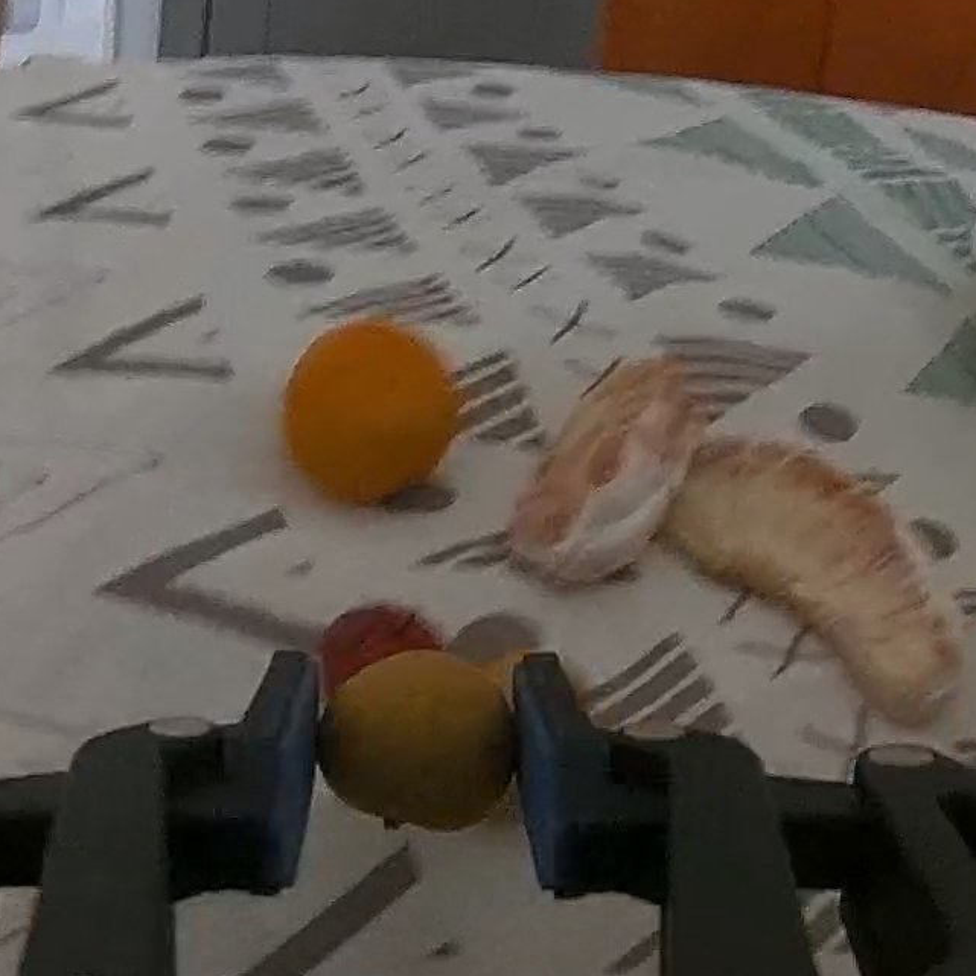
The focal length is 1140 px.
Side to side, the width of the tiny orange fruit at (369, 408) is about 0.04m.
